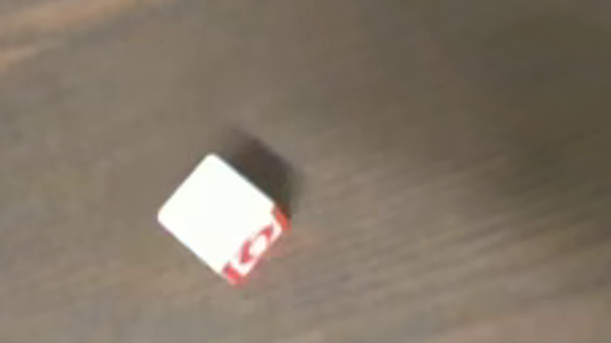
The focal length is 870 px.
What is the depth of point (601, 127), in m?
0.316
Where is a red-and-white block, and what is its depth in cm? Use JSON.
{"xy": [223, 218], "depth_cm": 29.8}
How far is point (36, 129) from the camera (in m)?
0.359
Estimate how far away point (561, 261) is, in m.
0.301
